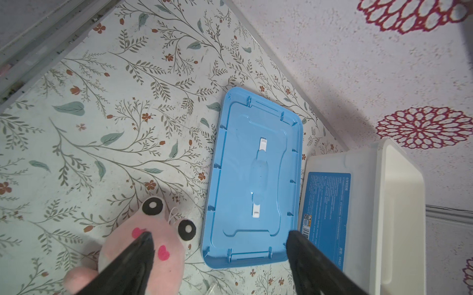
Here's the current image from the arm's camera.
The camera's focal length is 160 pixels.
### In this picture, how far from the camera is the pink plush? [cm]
22.6 cm

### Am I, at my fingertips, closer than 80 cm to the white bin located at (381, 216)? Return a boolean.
true

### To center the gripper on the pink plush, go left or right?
left

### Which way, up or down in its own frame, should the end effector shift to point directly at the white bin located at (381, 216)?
down

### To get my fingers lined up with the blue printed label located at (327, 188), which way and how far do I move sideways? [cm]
24.6 cm to the right

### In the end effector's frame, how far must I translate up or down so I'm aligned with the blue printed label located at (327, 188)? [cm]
16.4 cm down

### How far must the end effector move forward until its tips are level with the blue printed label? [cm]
23.2 cm

